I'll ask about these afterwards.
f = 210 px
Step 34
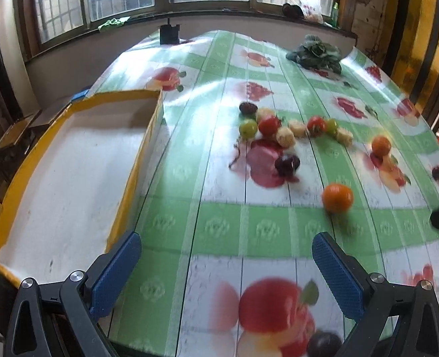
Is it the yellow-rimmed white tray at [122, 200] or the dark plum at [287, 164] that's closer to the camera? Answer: yellow-rimmed white tray
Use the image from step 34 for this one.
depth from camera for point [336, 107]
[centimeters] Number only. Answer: 36.0
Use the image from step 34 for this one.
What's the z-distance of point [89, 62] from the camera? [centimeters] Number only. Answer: 116.1
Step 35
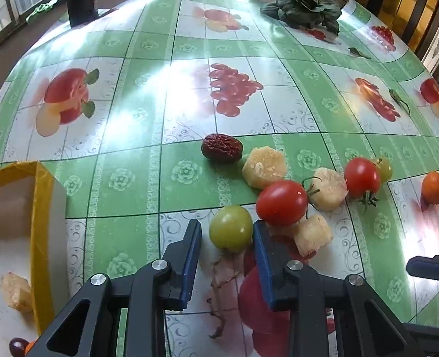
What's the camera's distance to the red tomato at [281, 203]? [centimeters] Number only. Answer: 11.2
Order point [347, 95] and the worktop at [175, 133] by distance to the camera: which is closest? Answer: worktop at [175, 133]
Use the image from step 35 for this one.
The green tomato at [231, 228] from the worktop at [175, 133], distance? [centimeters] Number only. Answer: 9.7
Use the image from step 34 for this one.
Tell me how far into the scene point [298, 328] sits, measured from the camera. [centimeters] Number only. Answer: 12.7
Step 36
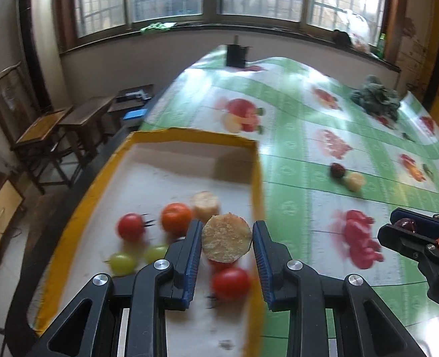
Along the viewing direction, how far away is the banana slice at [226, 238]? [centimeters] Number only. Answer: 11.2
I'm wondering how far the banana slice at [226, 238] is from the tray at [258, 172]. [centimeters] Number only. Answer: 13.5
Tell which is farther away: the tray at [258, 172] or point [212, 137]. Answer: point [212, 137]
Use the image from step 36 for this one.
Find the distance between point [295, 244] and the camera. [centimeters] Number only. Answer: 21.0
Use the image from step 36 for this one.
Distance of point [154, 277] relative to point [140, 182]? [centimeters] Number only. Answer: 20.6
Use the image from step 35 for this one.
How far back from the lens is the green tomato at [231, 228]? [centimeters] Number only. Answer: 11.0
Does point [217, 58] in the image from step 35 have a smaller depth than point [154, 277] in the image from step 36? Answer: No
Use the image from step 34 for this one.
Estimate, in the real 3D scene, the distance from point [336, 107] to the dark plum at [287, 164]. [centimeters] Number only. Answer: 25.4
